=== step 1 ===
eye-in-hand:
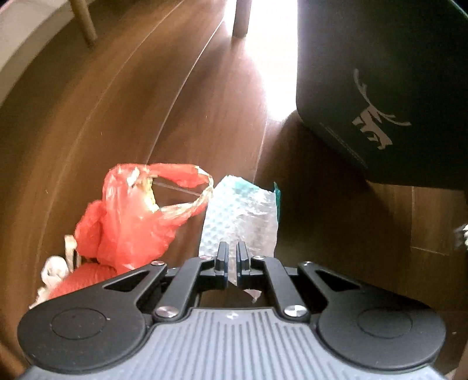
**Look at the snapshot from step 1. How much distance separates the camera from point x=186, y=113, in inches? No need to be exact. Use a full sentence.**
From the lens, point x=186, y=113 is about 12 inches away.

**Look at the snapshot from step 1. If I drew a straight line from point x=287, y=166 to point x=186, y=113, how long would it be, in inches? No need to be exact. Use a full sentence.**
The straight-line distance between point x=287, y=166 and point x=186, y=113 is 6 inches.

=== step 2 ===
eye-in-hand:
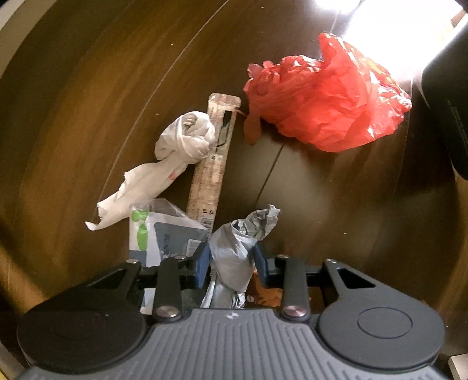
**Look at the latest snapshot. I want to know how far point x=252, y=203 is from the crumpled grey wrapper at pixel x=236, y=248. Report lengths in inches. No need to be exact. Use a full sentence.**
Point x=252, y=203 and the crumpled grey wrapper at pixel x=236, y=248 are 2 inches apart.

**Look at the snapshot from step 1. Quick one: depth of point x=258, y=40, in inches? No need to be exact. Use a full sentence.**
From where the picture was taken, point x=258, y=40 is about 14 inches away.

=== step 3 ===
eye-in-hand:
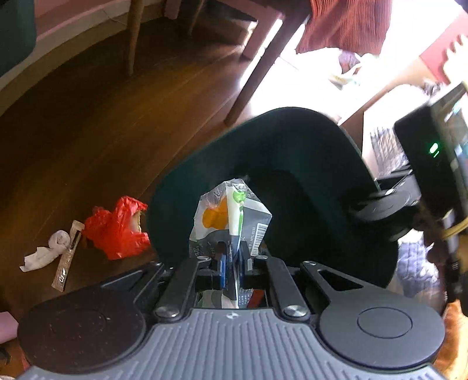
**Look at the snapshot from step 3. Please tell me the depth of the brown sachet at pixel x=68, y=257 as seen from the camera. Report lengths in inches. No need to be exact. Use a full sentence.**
The distance from the camera to the brown sachet at pixel x=68, y=257 is 13 inches.

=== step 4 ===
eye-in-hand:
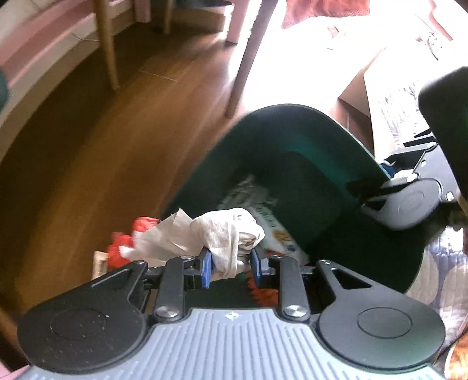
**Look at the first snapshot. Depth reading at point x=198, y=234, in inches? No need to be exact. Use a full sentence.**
From the lens, point x=198, y=234 is about 10 inches away.

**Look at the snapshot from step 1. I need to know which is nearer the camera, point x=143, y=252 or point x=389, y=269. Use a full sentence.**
Of point x=143, y=252 and point x=389, y=269, nearest the camera position is point x=143, y=252.

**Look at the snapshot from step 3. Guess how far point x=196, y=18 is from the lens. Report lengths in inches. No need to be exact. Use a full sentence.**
The range from the camera to point x=196, y=18 is 25 inches.

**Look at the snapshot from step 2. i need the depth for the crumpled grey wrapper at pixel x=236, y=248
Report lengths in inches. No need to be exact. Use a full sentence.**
From where the picture was taken, the crumpled grey wrapper at pixel x=236, y=248 is about 5 inches away.

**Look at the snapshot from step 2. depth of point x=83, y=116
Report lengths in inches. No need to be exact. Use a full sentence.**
The distance from the camera to point x=83, y=116 is 7 inches.

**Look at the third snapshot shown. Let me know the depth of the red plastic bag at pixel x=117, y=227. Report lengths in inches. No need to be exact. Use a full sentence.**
Measured from the camera, the red plastic bag at pixel x=117, y=227 is 14 inches away.

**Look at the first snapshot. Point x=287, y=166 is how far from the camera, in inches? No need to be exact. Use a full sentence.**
Point x=287, y=166 sits 11 inches from the camera.

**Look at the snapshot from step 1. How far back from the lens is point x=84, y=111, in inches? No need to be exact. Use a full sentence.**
From the look of it, point x=84, y=111 is 12 inches from the camera.

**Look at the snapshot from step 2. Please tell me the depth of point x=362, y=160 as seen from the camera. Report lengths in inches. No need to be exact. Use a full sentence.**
From the lens, point x=362, y=160 is about 7 inches away.

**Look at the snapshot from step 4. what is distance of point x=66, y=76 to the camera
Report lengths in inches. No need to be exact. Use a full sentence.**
Seen from the camera, point x=66, y=76 lies at a depth of 19 inches.

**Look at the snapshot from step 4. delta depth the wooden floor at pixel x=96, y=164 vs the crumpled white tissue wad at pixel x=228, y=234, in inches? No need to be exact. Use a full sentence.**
The wooden floor at pixel x=96, y=164 is more remote from the camera than the crumpled white tissue wad at pixel x=228, y=234 by 12 inches.

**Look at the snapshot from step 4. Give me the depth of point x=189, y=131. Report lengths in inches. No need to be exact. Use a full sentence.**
The picture puts point x=189, y=131 at a depth of 20 inches.

